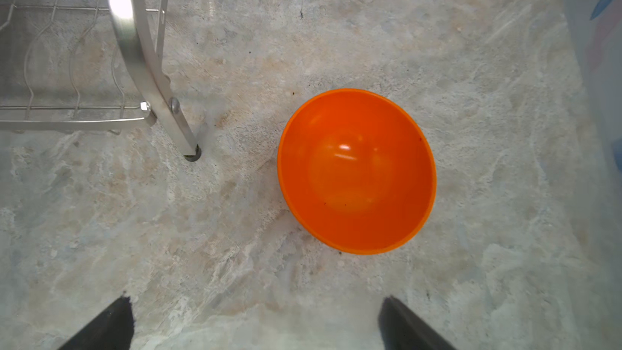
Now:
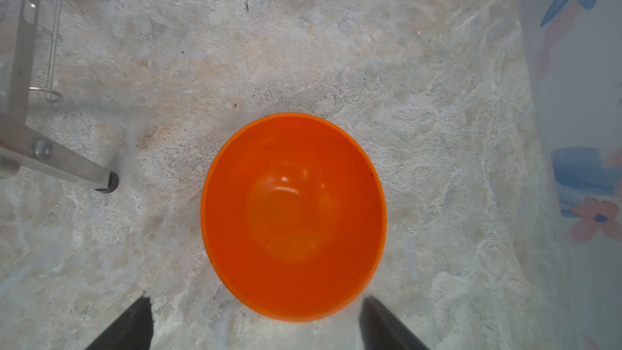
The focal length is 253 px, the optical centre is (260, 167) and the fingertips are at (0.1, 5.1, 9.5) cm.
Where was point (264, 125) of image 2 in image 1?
[324, 99]
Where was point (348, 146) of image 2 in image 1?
[398, 115]
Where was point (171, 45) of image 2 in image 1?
[240, 47]
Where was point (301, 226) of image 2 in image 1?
[357, 185]
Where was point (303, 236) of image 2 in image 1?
[360, 192]
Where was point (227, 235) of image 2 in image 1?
[296, 186]
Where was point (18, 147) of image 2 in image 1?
[166, 99]
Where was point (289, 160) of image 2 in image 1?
[346, 128]
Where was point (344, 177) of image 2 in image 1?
[395, 142]
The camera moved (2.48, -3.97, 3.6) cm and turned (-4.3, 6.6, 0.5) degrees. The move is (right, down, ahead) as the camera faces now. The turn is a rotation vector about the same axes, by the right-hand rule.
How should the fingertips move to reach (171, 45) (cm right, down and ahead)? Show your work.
In image 1: (240, 47)
Lens distortion: small
With the camera's turn undone = (240, 47) rotated by (4.3, -6.6, -0.5) degrees = (208, 21)
Disparity in x = 208 - 171 = 37 px
Pixels from centre = 208 - 260 = -52 px
Depth = (focal length × move right - pixels from centre × move ahead) / disparity = (253 × 2.48 - (-52) × 3.6) / 37 = (627.44 - (-187.2)) / 37 = 814.64 / 37 = 22.0 cm
Right of the camera ≈ -7.7 cm
Down from the camera ≈ -9.9 cm
Offset = (right, down, depth) - fingertips = (-7.7, -9.9, 22.0) - (0.1, 5.1, 9.5) = (-7.8, -15.0, 12.5) cm
Between the fingers? no
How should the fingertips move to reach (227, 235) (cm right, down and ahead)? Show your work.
In image 1: (296, 186)
Lens distortion: small
With the camera's turn undone = (296, 186) rotated by (4.3, -6.6, -0.5) degrees = (267, 167)
Disparity in y = 167 - 235 = -68 px
Pixels from centre = 167 - 167 = 0 px
Depth = (focal length × move down - pixels from centre × move ahead) / disparity = (253 × (-3.97) - 0 × 3.6) / (-68) = (-1004.41 - 0) / (-68) = -1004.41 / (-68) = 14.8 cm
Right of the camera ≈ -1.9 cm
Down from the camera ≈ 3.7 cm
Offset = (right, down, depth) - fingertips = (-1.9, 3.7, 14.8) - (0.1, 5.1, 9.5) = (-2.0, -1.4, 5.3) cm
Between the fingers? no
